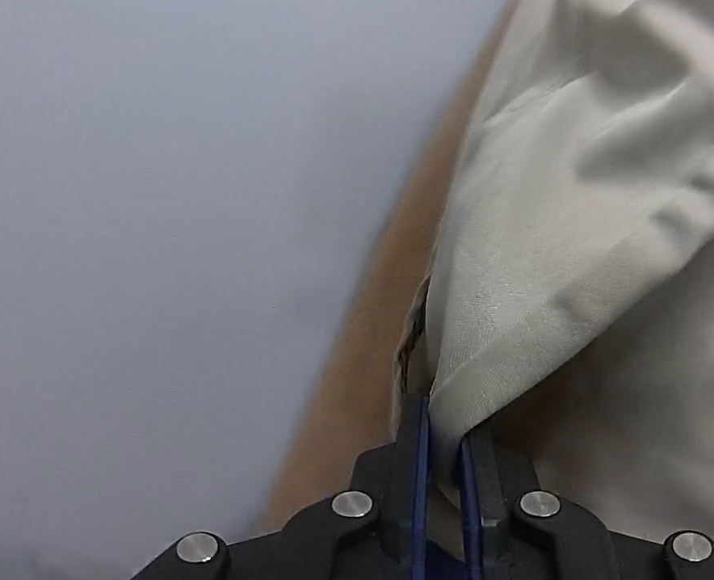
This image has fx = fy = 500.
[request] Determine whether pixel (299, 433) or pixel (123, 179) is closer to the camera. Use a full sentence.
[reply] Between pixel (299, 433) and pixel (123, 179), the one closer to the camera is pixel (123, 179).
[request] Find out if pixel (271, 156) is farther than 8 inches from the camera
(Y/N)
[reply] Y
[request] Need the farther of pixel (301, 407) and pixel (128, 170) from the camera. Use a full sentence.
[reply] Of pixel (301, 407) and pixel (128, 170), the more distant from the viewpoint is pixel (301, 407).
